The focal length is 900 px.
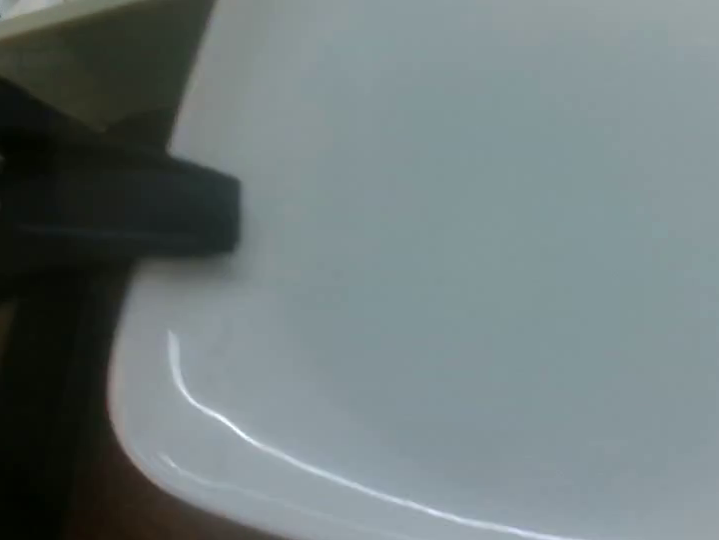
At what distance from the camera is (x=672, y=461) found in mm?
262

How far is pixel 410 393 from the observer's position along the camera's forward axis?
27.3 centimetres

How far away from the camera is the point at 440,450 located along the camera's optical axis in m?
0.27

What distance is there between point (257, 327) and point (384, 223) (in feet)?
0.17

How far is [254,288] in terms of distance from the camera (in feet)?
0.89

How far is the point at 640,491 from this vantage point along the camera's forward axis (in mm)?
261

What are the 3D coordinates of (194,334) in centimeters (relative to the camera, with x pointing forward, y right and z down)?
(27.0, -4.7, 1.9)

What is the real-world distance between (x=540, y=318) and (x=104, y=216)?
0.13 meters

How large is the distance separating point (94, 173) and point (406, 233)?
91 millimetres

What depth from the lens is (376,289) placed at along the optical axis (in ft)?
0.92

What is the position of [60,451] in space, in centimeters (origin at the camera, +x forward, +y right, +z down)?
(40.4, -12.5, 7.7)

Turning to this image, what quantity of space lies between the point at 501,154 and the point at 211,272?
0.10 m

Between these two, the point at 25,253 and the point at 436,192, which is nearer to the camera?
the point at 25,253

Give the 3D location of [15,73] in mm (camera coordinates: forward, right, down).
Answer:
(473, -167, -96)

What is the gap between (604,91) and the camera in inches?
11.25

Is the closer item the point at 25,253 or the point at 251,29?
the point at 25,253

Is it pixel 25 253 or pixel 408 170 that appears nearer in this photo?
pixel 25 253

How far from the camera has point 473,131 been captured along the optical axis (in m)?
0.29

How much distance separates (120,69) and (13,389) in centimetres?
16.6

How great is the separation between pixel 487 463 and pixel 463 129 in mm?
105

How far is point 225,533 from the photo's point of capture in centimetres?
35.1
